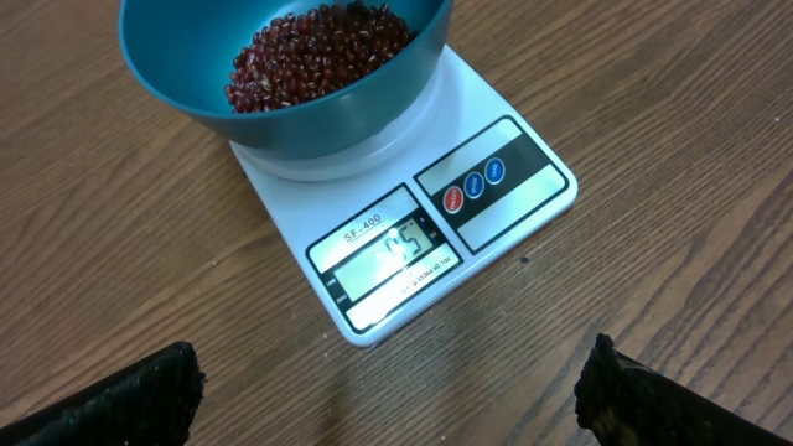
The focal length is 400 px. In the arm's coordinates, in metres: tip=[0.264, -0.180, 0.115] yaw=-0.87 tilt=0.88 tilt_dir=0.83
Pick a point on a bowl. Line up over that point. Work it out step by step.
Bowl: pixel (182, 36)
Spot straight below the gripper: (431, 385)
Gap right in the picture ≈ -0.130 m
Gap up in the picture ≈ 0.180 m
Picture right, in the arm's axes = (cos(yaw), sin(yaw)) = (cos(-0.87), sin(-0.87)) = (0.645, -0.764)
Picture up, in the arm's axes = (-sin(yaw), cos(yaw)) = (0.764, 0.645)
Move = gap right · picture right + gap up · picture up = -0.130 · (0.645, -0.764) + 0.180 · (0.764, 0.645) = (0.054, 0.215) m
Goal = tip + move = (0.264, -0.180) + (0.054, 0.215) = (0.318, 0.035) m
Length of the move = √(0.054² + 0.215²) = 0.222 m
Already lined up (within 0.02 m)? 0.222 ≥ 0.02, so no
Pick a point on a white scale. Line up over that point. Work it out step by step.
White scale: pixel (400, 211)
Spot straight below the gripper: (431, 385)
Gap right in the picture ≈ -0.013 m
Gap up in the picture ≈ 0.089 m
Picture right, in the arm's axes = (cos(yaw), sin(yaw)) = (cos(-0.87), sin(-0.87)) = (0.645, -0.764)
Picture up, in the arm's axes = (-sin(yaw), cos(yaw)) = (0.764, 0.645)
Move = gap right · picture right + gap up · picture up = -0.013 · (0.645, -0.764) + 0.089 · (0.764, 0.645) = (0.060, 0.067) m
Goal = tip + move = (0.264, -0.180) + (0.060, 0.067) = (0.324, -0.113) m
Length of the move = √(0.060² + 0.067²) = 0.090 m
Already lined up (within 0.02 m)? 0.090 ≥ 0.02, so no
